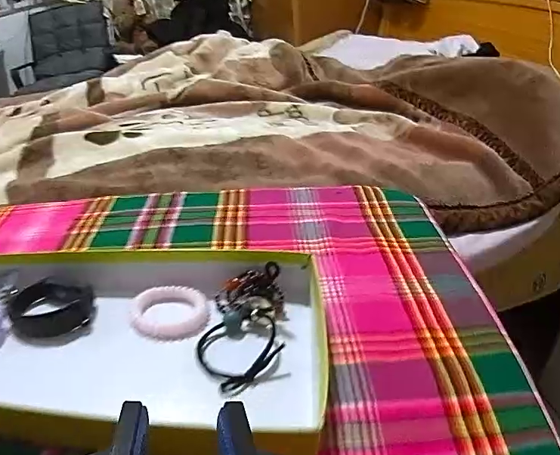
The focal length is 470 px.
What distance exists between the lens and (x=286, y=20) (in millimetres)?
2033

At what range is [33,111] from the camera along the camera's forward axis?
117.2 cm

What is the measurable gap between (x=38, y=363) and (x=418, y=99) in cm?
92.7

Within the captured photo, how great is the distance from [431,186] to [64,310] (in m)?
0.567

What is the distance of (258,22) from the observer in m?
2.488

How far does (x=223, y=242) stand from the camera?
402mm

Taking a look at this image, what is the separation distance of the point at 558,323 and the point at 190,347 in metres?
0.850

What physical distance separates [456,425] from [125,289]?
0.804 ft

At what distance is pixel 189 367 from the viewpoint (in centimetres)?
26.2

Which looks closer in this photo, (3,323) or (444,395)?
(444,395)

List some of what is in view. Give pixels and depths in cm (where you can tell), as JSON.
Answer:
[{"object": "shallow yellow-rimmed box", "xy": [106, 428]}, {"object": "black wristband", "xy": [53, 309]}, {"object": "plaid cloth", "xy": [409, 383], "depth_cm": 25.6}, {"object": "pink ring band", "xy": [169, 309]}]

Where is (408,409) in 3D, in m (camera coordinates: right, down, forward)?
(0.075, 0.096, 0.238)

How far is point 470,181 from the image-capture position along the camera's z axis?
2.336 feet

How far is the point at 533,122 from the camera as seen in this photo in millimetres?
749

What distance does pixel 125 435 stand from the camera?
0.090 meters

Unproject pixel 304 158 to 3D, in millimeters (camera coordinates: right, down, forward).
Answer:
(43, -113, 756)

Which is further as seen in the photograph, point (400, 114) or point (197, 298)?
point (400, 114)

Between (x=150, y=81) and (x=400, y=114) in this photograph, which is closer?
(x=400, y=114)
